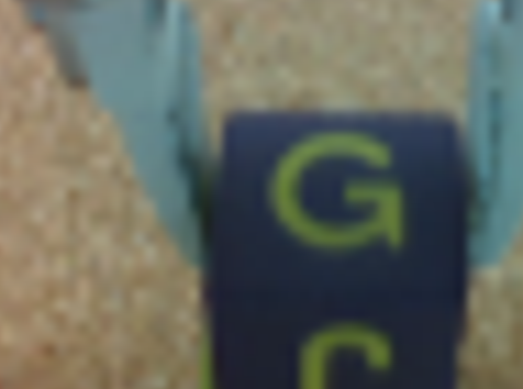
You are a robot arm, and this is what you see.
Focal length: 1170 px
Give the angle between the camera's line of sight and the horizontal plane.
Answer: Roughly 48 degrees
